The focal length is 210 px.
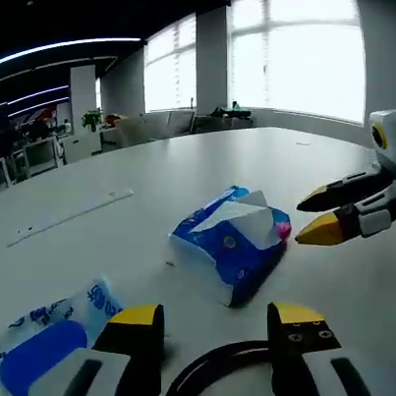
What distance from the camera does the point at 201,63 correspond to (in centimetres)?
261.2

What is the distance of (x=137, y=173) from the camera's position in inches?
22.57

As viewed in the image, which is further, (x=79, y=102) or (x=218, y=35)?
(x=79, y=102)

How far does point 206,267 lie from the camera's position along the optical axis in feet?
0.57

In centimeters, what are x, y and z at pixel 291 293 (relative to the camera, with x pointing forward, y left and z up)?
(17.5, -9.1, -9.5)

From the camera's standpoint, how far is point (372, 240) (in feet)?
0.74

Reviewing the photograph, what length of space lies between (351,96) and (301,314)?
7.000 ft

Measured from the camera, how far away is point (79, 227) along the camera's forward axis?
12.43 inches

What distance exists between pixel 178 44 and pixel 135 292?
12.776 feet

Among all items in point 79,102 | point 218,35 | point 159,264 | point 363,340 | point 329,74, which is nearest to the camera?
point 363,340

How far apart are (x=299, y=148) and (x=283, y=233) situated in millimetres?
757

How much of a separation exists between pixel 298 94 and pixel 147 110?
3.23m

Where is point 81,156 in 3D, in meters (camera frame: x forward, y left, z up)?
(2.749, 1.782, 0.632)

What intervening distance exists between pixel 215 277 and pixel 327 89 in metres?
2.17

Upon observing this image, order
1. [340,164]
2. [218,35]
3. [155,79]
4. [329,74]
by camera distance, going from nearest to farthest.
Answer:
[340,164] < [329,74] < [218,35] < [155,79]

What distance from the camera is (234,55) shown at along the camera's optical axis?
2.25m

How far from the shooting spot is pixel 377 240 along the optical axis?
0.740 ft

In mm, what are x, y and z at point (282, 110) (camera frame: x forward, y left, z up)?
(1992, -894, 972)

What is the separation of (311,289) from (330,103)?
2.09 m

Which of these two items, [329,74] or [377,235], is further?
[329,74]

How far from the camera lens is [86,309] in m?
0.15

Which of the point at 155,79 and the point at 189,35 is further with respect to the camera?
the point at 155,79

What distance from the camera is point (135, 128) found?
4.746ft
